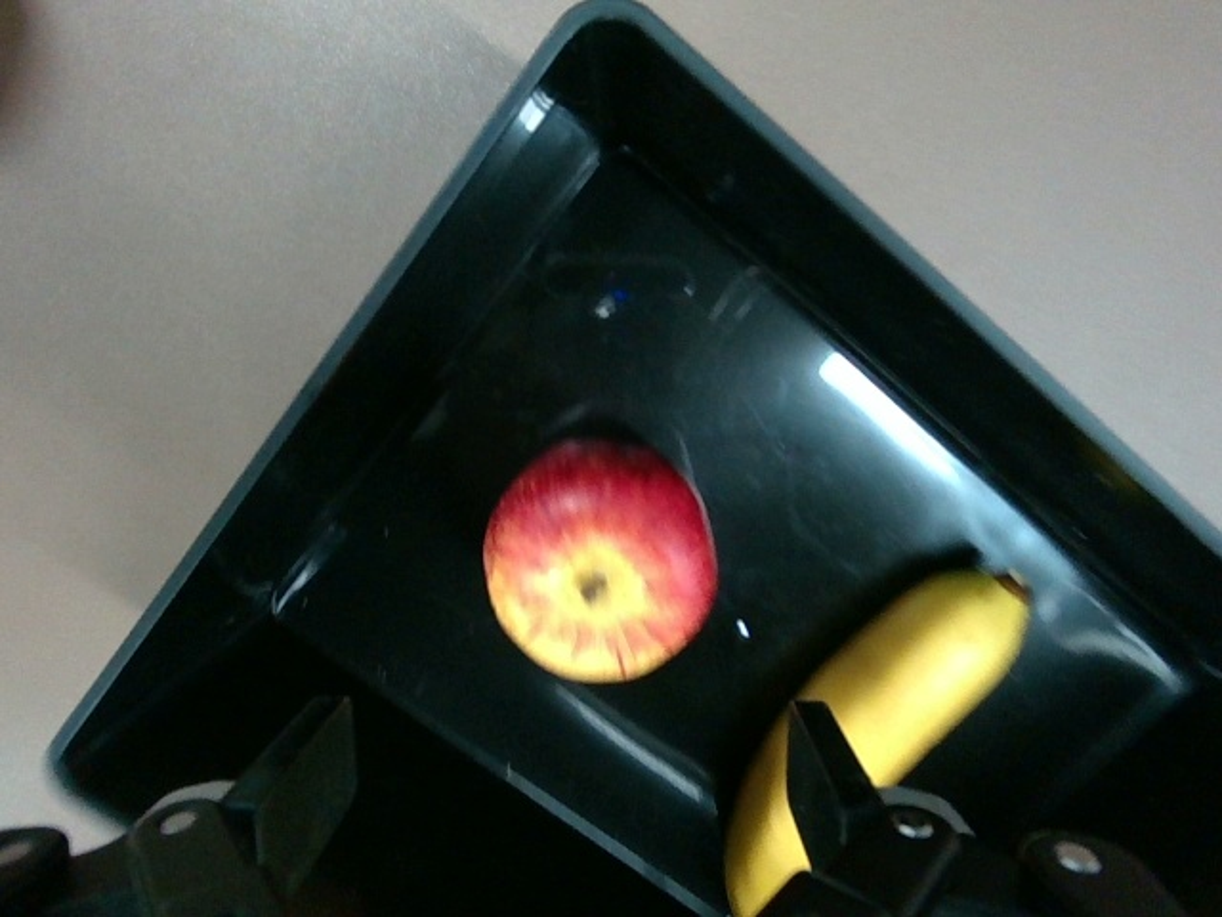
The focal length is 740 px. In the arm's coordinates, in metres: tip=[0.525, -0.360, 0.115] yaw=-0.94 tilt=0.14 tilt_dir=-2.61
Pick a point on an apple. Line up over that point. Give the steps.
Apple: pixel (600, 558)
Going straight down, the gripper lands at: (583, 639)
Error right in the image ≈ 0.005 m
Error up in the image ≈ 0.024 m
Image right, in the arm's axes = (cos(yaw), sin(yaw)) = (cos(-0.94), sin(-0.94)) = (0.590, -0.808)
Image up, in the arm's axes = (-sin(yaw), cos(yaw)) = (0.808, 0.590)
Move = error right × image right + error up × image up = 0.005 × (0.590, -0.808) + 0.024 × (0.808, 0.590) = (0.022, 0.010) m
Target = tip + move = (0.525, -0.360) + (0.022, 0.010) = (0.547, -0.350) m
Length of the move = √(0.022² + 0.010²) = 0.024 m
Lined up already (within 0.02 m)? 0.024 ≥ 0.02, so no
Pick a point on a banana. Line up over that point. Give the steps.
Banana: pixel (940, 648)
Going straight down, the gripper lands at: (583, 639)
Error right in the image ≈ 0.118 m
Error up in the image ≈ -0.020 m
Image right, in the arm's axes = (cos(yaw), sin(yaw)) = (cos(-0.94), sin(-0.94)) = (0.590, -0.808)
Image up, in the arm's axes = (-sin(yaw), cos(yaw)) = (0.808, 0.590)
Move = error right × image right + error up × image up = 0.118 × (0.590, -0.808) + (-0.020) × (0.808, 0.590) = (0.053, -0.107) m
Target = tip + move = (0.525, -0.360) + (0.053, -0.107) = (0.578, -0.467) m
Length of the move = √(0.053² + (-0.107)²) = 0.119 m
Lined up already (within 0.02 m)? 0.119 ≥ 0.02, so no
